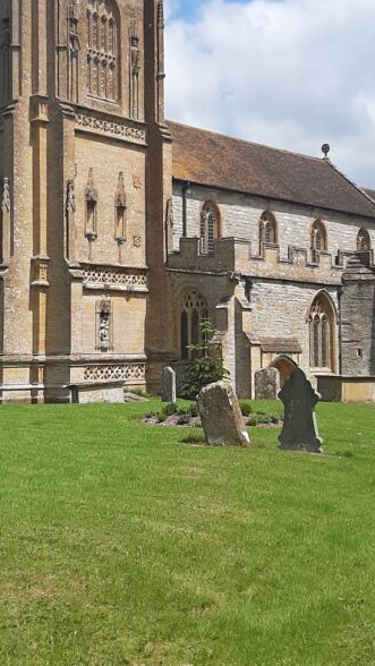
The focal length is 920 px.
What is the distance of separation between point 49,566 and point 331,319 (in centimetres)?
2966

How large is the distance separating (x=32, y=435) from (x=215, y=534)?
8032 mm

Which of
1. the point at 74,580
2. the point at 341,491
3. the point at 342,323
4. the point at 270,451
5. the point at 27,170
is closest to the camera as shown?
the point at 74,580

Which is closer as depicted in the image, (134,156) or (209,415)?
(209,415)

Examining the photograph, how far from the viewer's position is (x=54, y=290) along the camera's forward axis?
3056 cm

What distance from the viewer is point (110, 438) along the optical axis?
1608cm

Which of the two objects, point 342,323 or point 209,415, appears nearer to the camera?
point 209,415

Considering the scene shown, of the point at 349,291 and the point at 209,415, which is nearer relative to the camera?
the point at 209,415

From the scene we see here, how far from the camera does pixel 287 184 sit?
42.9 meters

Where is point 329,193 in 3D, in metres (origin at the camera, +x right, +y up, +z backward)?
(6.97, 6.89, -45.25)

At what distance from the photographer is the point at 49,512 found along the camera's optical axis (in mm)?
9185

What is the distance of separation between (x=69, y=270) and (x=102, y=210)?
130 inches

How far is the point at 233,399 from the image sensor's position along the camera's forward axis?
607 inches

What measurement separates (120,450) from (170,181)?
21514 millimetres

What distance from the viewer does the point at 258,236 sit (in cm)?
3973

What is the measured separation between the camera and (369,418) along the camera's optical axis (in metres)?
22.9

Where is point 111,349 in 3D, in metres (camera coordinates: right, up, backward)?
(-2.65, -0.56, -32.30)

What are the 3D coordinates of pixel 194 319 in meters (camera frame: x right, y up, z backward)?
(0.25, 0.49, -34.01)

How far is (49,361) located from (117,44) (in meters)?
12.6

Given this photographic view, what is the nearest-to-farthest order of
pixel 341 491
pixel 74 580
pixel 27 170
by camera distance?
pixel 74 580 → pixel 341 491 → pixel 27 170

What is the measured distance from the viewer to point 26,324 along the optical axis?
30.3 metres

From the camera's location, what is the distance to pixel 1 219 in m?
32.5

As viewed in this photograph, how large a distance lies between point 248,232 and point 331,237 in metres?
6.26
